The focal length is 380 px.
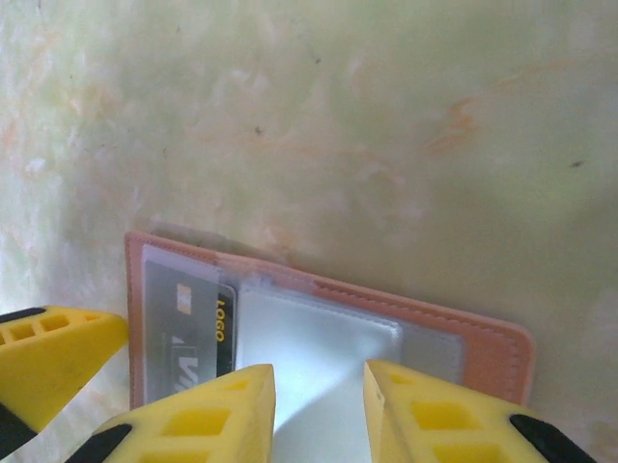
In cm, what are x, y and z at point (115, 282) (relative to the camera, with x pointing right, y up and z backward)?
(-10.0, -2.6, -19.0)

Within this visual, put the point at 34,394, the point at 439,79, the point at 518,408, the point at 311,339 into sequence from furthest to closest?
the point at 34,394, the point at 311,339, the point at 439,79, the point at 518,408

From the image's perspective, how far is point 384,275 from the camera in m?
0.11

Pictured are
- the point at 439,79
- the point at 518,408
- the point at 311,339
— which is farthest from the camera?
the point at 311,339

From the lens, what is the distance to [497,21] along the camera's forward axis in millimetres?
85

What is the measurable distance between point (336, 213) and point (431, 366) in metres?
0.05

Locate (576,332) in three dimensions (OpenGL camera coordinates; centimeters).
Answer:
(5.9, -2.2, -8.2)

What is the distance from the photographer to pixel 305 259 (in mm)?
122

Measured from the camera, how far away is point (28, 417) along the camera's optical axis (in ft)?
0.50

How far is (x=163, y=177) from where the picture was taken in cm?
16.0

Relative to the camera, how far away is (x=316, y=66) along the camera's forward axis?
0.11 meters

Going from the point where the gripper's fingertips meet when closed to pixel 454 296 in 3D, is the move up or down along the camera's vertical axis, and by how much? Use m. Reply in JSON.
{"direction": "up", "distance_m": 0.020}

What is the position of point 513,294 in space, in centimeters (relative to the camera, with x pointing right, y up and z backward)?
(4.8, -1.5, -8.9)

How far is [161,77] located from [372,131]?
0.329 ft

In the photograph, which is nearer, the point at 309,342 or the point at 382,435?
the point at 382,435

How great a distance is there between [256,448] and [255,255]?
0.236 ft

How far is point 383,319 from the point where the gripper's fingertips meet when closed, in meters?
0.03

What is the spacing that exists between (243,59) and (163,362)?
128mm

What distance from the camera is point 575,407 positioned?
0.08m

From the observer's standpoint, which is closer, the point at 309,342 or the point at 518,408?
the point at 518,408

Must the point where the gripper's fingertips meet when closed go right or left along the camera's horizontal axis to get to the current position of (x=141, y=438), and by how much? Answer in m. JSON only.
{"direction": "left", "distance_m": 0.029}

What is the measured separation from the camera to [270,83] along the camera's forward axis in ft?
0.41

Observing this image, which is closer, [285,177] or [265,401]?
[265,401]

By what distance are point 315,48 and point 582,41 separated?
68mm

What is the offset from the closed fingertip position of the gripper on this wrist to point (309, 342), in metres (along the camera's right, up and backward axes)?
(-0.002, 0.002, -0.025)

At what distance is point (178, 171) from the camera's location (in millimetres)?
154

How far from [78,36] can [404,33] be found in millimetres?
176
